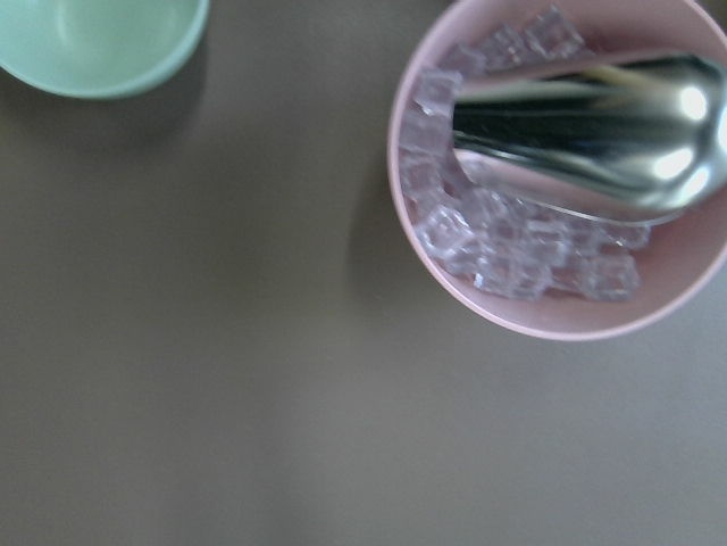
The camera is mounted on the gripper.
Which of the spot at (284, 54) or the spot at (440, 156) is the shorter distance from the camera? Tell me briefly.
The spot at (440, 156), I think.
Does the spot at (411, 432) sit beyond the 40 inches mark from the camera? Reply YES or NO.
NO
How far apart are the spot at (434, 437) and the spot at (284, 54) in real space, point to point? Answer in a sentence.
My estimate is 11.0 inches.
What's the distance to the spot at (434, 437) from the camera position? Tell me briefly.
Roughly 14.5 inches from the viewpoint.
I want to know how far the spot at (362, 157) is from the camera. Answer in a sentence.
I'd say 14.0 inches.
